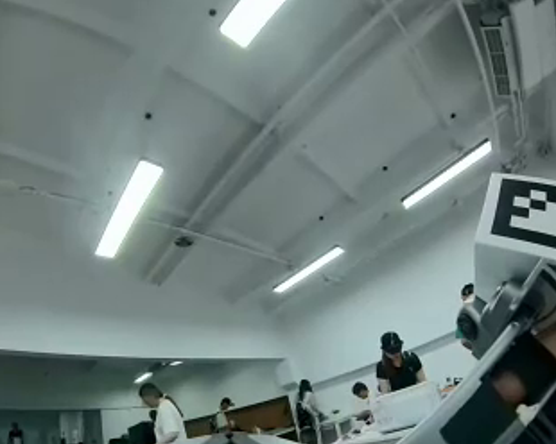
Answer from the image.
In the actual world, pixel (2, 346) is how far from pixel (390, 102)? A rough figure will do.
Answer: 4.8 m
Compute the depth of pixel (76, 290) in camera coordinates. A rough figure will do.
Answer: 2.7 m
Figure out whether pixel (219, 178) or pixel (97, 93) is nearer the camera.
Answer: Pixel (97, 93)
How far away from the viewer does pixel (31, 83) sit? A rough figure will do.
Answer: 1.8 m
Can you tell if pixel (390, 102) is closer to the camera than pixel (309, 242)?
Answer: Yep
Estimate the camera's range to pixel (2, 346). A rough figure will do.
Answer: 1.7 m
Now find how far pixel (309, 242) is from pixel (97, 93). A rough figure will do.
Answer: 3.3 m
